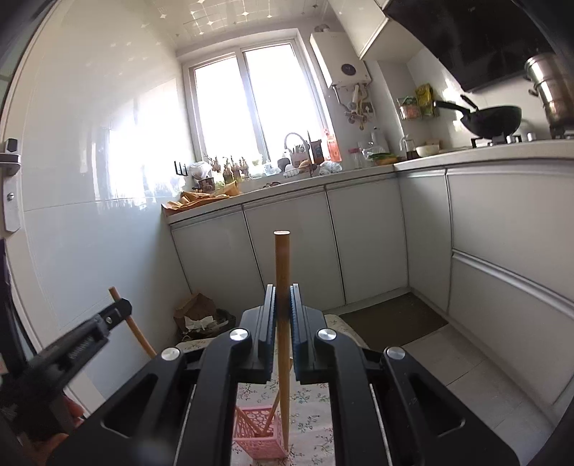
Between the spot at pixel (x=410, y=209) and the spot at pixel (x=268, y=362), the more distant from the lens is the spot at pixel (x=410, y=209).
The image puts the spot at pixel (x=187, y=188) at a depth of 136.3 cm.
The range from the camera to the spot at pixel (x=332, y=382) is 6.4 cm.
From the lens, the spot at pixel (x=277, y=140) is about 158.7 cm away.
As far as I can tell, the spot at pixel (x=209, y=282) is 107.9 cm from the camera.
